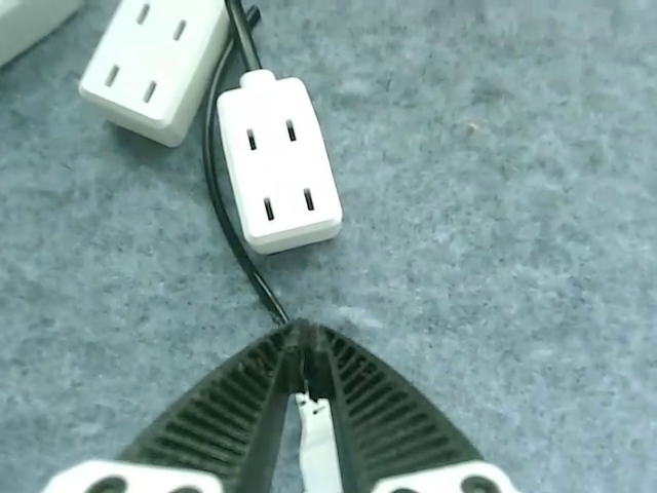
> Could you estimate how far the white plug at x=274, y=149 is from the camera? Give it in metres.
The depth is 0.138 metres.
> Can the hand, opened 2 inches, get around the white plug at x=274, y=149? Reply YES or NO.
YES.
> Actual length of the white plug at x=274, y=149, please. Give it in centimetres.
About 5.8 centimetres, I think.
